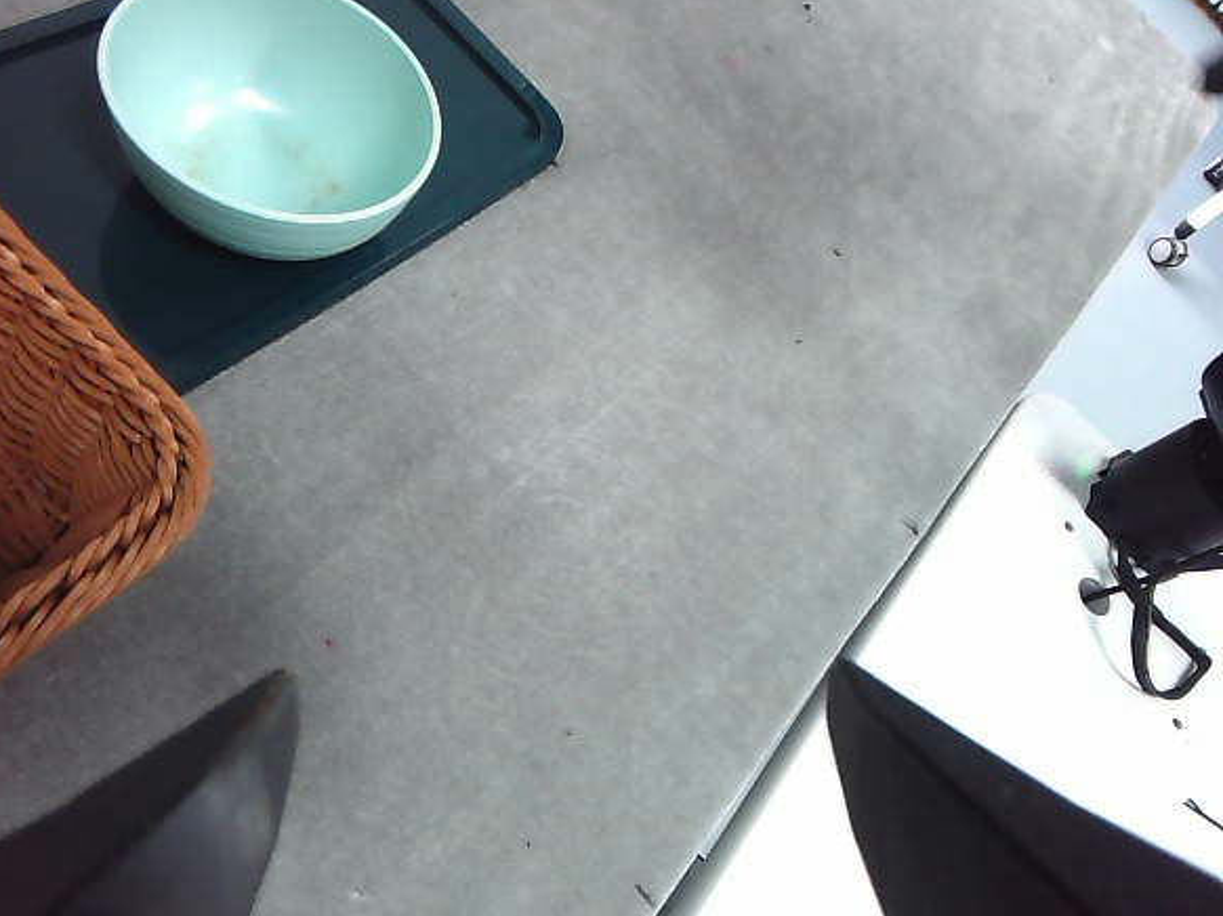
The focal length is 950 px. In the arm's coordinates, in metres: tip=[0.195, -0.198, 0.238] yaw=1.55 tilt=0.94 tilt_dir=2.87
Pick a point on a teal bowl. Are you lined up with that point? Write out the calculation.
Teal bowl: pixel (278, 120)
Where the gripper would land, going straight down: (349, 898)
Gap right in the picture ≈ -0.066 m
Gap up in the picture ≈ 0.300 m
Picture right, in the arm's axes = (cos(yaw), sin(yaw)) = (cos(1.55), sin(1.55)) = (0.021, 1.000)
Picture up, in the arm's axes = (-sin(yaw), cos(yaw)) = (-1.000, 0.021)
Move = gap right × picture right + gap up × picture up = -0.066 × (0.021, 1.000) + 0.300 × (-1.000, 0.021) = (-0.301, -0.060) m
New position = tip + move = (0.195, -0.198) + (-0.301, -0.060) = (-0.106, -0.258) m
Length of the move = √((-0.301)² + (-0.060)²) = 0.307 m
Lined up (within 0.02 m)? 0.307 ≥ 0.02, so no
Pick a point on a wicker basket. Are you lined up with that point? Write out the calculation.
Wicker basket: pixel (43, 467)
Where the gripper would land, going straight down: (349, 898)
Gap right in the picture ≈ -0.114 m
Gap up in the picture ≈ 0.121 m
Picture right, in the arm's axes = (cos(yaw), sin(yaw)) = (cos(1.55), sin(1.55)) = (0.021, 1.000)
Picture up, in the arm's axes = (-sin(yaw), cos(yaw)) = (-1.000, 0.021)
Move = gap right × picture right + gap up × picture up = -0.114 × (0.021, 1.000) + 0.121 × (-1.000, 0.021) = (-0.123, -0.111) m
New position = tip + move = (0.195, -0.198) + (-0.123, -0.111) = (0.072, -0.309) m
Length of the move = √((-0.123)² + (-0.111)²) = 0.166 m
Lined up (within 0.02 m)? 0.166 ≥ 0.02, so no
